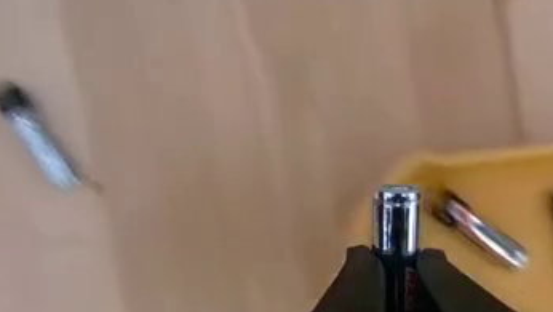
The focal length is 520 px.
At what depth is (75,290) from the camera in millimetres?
218

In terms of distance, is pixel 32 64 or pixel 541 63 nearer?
pixel 32 64

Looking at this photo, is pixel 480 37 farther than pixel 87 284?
Yes

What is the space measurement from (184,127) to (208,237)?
4.7 centimetres

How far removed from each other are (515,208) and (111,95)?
7.41 inches

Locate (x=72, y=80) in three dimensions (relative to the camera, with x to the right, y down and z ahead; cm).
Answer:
(-7.9, -2.9, 22.2)

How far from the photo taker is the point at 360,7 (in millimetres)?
234

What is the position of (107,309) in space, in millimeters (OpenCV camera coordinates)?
(-67, 62, 219)

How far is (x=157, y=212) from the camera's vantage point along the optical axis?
22.3 cm

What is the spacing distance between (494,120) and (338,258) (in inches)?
3.94

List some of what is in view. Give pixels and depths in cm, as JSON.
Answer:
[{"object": "silver battery", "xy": [398, 228], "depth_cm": 9.6}]

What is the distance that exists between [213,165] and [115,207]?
42mm

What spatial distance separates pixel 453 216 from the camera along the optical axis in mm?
229

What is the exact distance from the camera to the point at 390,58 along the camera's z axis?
0.770 ft

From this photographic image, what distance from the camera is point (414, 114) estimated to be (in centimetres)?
23.4

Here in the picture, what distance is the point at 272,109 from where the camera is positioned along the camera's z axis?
229 millimetres

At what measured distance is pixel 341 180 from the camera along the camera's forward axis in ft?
0.755
